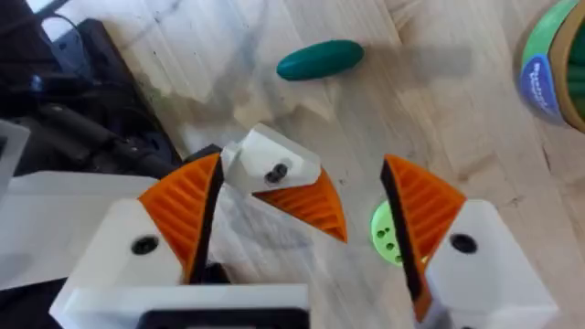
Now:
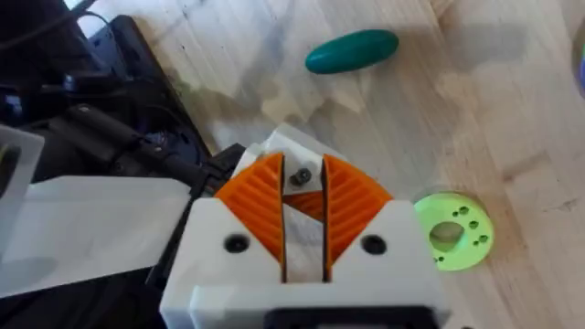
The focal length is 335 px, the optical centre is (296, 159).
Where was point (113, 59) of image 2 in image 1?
[80, 63]
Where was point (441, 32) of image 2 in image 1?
[402, 44]
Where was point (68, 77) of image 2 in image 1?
[35, 77]
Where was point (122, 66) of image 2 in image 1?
[90, 70]
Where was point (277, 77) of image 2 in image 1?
[249, 83]
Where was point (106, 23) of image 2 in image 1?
[73, 26]
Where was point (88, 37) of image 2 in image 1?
[53, 40]
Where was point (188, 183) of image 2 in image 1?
hidden
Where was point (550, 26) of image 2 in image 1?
[494, 41]
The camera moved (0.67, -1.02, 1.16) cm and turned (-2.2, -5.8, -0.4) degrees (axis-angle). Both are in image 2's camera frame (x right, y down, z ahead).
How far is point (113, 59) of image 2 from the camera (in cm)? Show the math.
Match in image 1: (80, 63)
Lens distortion: small
With the camera's turn undone = (80, 63) rotated by (2.2, 5.8, 0.4) degrees = (124, 54)
Parallax in x = 124 − 113 = 11 px
Pixels from centre = 124 − 296 = -172 px
Depth = (focal length × move right − pixels from centre × move ahead) ÷ parallax = (335 × 0.67 − (-172) × 1.16) ÷ 11 = (224.45 − (-199.52)) ÷ 11 = 423.97 ÷ 11 = 38.5 cm
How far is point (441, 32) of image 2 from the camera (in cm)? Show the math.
Match in image 1: (402, 44)
Lens distortion: small
With the camera's turn undone = (402, 44) rotated by (2.2, 5.8, 0.4) degrees = (443, 25)
Parallax in y = 25 − 32 = -7 px, too small to triangulate
Estimated depth ≈ 31.0 cm
